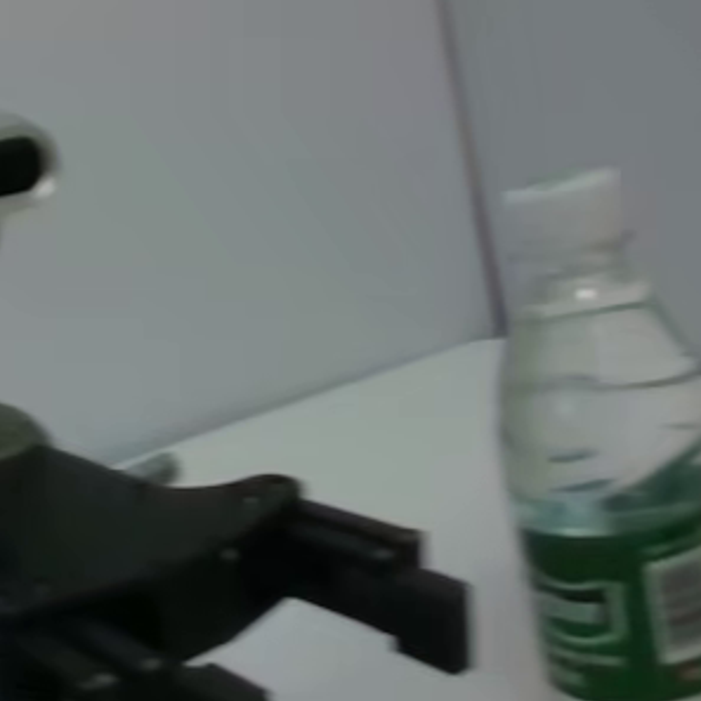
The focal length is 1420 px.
- The bottle cap — real length?
[a] 1.7 cm [b] 5.6 cm [c] 3.1 cm
- c
- How much is the width of the bottle cap?
- 1.9 cm.
